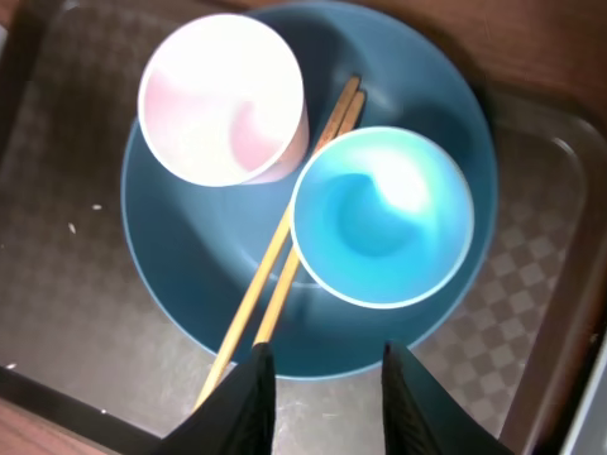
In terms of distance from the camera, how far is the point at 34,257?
0.30m

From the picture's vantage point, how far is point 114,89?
289 mm

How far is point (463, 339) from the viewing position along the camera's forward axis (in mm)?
250

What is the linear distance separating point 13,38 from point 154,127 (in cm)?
18.6

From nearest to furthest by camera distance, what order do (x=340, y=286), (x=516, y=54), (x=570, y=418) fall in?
(x=340, y=286) < (x=570, y=418) < (x=516, y=54)

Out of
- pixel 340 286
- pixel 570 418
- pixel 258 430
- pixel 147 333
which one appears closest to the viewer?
pixel 258 430

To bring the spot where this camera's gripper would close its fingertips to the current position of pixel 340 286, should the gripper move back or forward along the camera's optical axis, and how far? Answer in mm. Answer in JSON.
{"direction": "forward", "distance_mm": 87}

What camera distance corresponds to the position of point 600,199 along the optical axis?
23.5 cm

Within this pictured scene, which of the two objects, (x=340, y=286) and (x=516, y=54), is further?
(x=516, y=54)

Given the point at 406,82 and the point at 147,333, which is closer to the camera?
the point at 406,82

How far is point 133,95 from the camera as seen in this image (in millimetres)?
287

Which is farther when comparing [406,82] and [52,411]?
[52,411]

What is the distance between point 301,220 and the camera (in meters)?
0.18

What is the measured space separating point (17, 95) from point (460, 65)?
30.8cm

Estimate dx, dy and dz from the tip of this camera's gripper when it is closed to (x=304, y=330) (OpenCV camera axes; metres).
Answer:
(-0.003, 0.029, 0.156)

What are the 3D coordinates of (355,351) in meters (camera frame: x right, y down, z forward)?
(0.029, 0.068, 0.222)

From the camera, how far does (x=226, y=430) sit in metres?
0.07

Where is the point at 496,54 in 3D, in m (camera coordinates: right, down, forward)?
(0.120, -0.108, 0.249)

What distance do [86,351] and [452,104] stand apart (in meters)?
0.29

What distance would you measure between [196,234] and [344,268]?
0.11m

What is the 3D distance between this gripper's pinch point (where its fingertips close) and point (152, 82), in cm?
15.8

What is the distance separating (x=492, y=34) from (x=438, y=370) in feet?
0.70

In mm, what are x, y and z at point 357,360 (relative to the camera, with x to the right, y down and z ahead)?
(29, 70, 216)

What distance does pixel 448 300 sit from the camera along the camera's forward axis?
20.7 cm

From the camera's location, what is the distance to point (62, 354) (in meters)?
0.30

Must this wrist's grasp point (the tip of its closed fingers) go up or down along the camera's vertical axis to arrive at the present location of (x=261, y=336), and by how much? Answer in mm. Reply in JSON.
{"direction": "down", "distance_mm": 23}

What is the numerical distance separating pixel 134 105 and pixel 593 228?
30.5 cm
